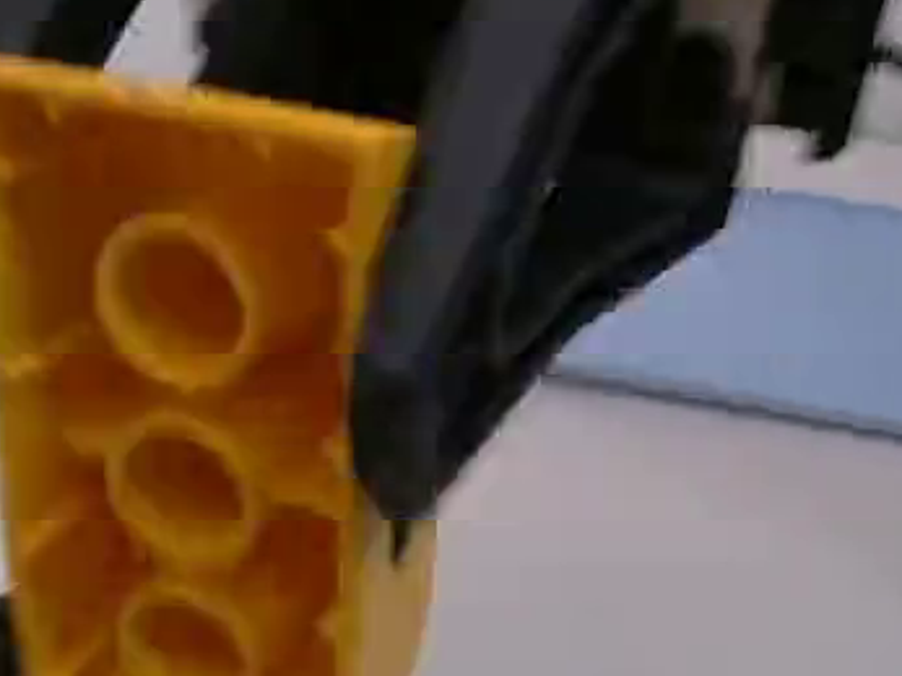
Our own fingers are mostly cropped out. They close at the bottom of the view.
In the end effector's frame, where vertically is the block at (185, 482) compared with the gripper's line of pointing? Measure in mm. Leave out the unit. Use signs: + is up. +19
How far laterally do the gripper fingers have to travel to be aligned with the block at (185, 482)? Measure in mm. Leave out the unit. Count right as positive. -31
